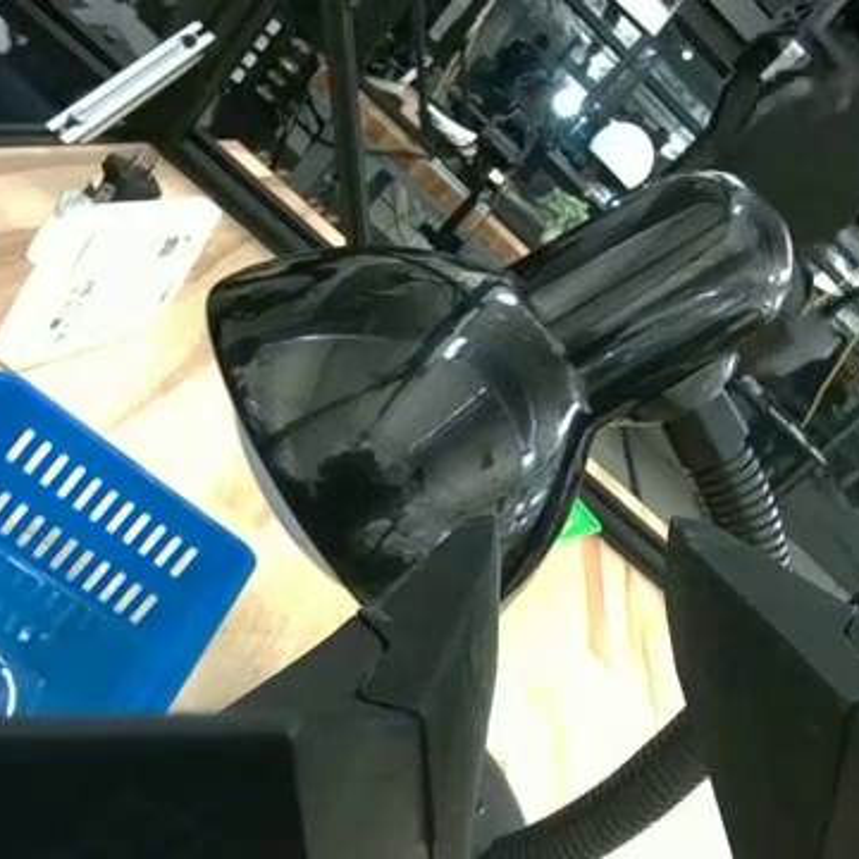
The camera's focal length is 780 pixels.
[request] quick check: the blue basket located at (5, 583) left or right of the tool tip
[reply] Should be left.
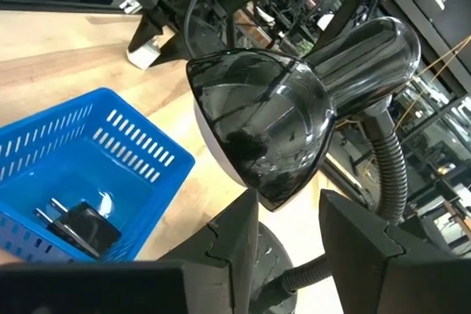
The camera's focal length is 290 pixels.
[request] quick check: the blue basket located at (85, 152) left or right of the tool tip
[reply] Should be left.
